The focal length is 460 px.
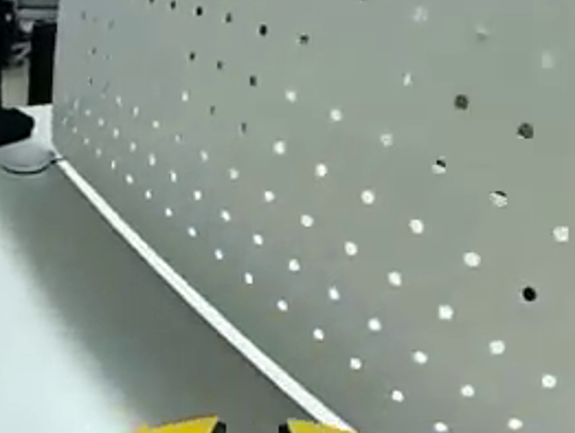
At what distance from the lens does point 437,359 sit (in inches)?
7.15

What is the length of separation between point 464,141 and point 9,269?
0.281 metres

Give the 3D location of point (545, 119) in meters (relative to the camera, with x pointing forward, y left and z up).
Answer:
(0.134, -0.086, 0.031)

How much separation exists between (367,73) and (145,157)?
0.575 feet

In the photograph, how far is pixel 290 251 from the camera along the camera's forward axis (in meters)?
0.226

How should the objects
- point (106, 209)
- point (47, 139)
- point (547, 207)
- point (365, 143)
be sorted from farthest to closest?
1. point (47, 139)
2. point (106, 209)
3. point (365, 143)
4. point (547, 207)

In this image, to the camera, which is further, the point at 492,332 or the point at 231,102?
the point at 231,102

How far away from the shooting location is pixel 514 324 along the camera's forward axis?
156 mm

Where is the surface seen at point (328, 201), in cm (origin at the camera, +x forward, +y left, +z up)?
(20.4, -1.8, 0.7)

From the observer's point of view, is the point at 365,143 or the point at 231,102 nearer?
the point at 365,143

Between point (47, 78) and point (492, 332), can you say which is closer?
point (492, 332)

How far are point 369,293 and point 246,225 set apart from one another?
7.8 cm

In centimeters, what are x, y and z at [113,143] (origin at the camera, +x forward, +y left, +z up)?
(32.6, 12.9, 5.4)

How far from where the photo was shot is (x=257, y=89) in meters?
0.217

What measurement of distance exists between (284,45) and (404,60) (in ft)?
0.201

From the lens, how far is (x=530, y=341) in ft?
0.500

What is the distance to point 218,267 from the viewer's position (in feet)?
0.878

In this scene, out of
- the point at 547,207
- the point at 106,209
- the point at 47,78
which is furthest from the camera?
the point at 47,78

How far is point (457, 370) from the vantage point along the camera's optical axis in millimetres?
176

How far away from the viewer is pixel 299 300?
229mm

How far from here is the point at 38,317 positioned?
245 mm

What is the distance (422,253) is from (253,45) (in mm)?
124

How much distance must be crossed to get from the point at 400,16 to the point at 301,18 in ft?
0.160
